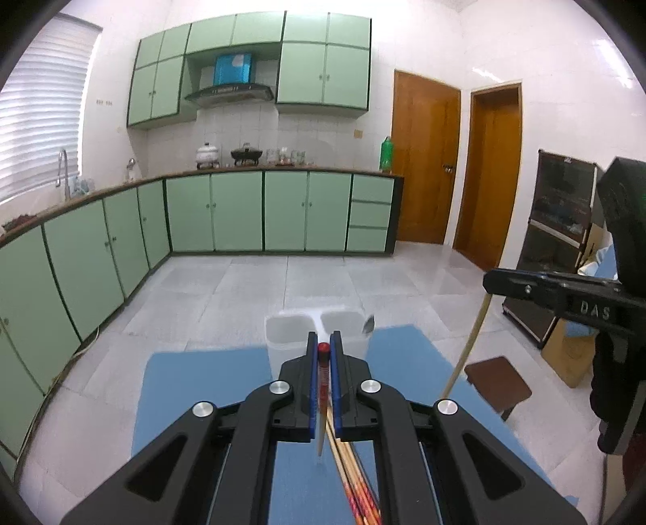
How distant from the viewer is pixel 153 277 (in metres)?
1.682

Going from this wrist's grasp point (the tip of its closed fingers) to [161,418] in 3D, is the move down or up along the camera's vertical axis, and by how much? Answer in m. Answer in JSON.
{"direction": "down", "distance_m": 0.192}

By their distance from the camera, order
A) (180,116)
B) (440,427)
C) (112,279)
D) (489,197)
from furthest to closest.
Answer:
(489,197) > (180,116) > (112,279) > (440,427)

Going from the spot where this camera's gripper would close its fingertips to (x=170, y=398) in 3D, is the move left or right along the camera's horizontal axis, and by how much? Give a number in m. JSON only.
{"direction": "left", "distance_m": 0.253}

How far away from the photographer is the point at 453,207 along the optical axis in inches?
104.98

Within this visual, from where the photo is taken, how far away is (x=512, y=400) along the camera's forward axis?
0.592 m

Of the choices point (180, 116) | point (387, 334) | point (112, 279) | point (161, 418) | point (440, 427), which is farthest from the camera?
point (180, 116)

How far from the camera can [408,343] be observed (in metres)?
0.497

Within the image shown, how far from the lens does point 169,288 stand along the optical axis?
5.133 ft

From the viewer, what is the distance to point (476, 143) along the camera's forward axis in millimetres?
2169

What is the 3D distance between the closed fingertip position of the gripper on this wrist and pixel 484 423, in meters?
0.389

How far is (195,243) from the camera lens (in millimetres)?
2063

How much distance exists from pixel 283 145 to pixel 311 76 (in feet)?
2.627

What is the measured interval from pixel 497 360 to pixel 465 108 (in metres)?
2.825

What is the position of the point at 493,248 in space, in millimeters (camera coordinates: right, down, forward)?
(1841, -273, 2199)

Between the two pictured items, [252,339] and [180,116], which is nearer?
[252,339]

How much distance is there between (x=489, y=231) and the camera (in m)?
2.264

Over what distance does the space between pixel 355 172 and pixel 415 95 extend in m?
1.365

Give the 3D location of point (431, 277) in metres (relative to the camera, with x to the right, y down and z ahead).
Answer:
(0.937, 0.026, 1.987)

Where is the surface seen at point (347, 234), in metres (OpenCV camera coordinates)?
(0.217, -0.355, 2.162)

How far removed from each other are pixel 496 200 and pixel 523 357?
1.775 m

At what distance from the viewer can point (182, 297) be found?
4.875 ft

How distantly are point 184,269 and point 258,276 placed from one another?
674 mm

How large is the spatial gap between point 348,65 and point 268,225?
5.286 feet

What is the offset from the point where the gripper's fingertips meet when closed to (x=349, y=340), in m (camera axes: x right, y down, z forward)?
(0.037, 0.054, 0.192)

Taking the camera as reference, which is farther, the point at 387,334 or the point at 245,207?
the point at 245,207

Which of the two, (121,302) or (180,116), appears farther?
(180,116)
